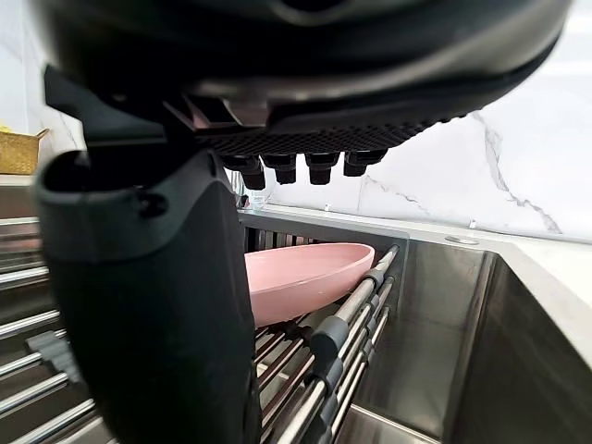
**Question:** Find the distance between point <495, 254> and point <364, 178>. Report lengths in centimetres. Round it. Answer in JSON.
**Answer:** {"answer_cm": 22}

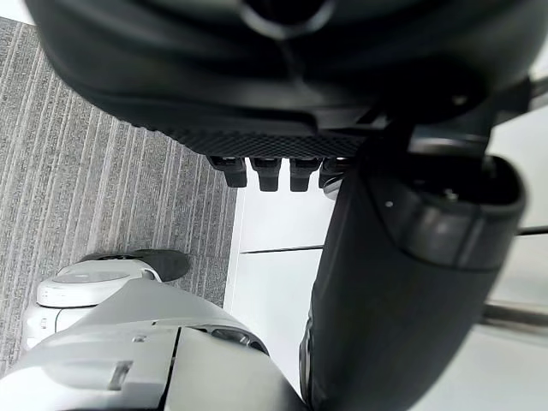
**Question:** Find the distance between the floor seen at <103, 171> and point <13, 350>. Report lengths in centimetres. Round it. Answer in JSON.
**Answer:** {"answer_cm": 37}

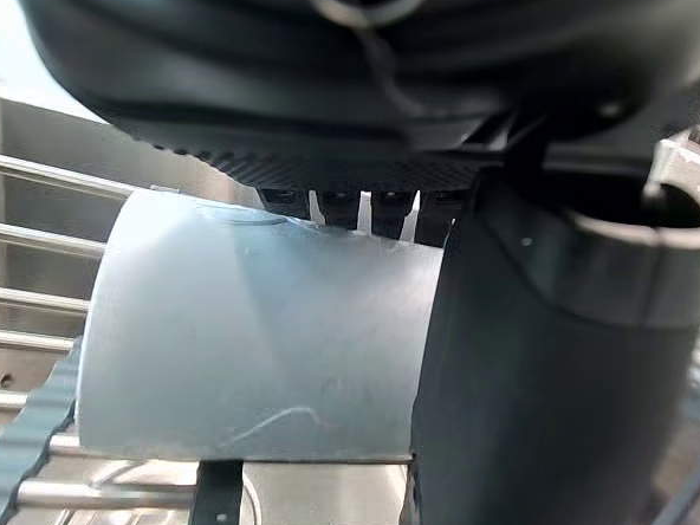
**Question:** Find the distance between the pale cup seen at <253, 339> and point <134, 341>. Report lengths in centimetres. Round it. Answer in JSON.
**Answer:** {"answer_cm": 2}

